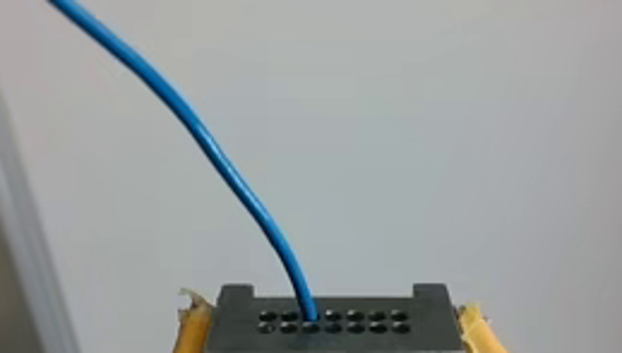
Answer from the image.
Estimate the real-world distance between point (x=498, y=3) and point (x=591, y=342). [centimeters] 70.6
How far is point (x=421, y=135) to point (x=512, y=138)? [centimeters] 16.0
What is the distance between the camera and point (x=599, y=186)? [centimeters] 123.1
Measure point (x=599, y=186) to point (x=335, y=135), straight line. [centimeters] 49.6
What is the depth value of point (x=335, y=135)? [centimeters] 105.1
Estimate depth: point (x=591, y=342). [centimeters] 137.0
